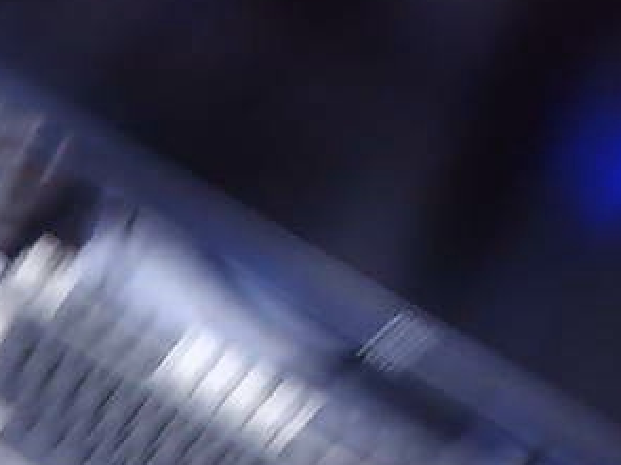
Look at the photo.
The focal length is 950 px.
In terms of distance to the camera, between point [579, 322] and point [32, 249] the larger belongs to point [32, 249].
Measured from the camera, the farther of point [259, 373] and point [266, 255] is point [259, 373].
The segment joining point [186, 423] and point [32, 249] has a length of 18 centimetres.
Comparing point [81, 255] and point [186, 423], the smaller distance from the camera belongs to point [186, 423].
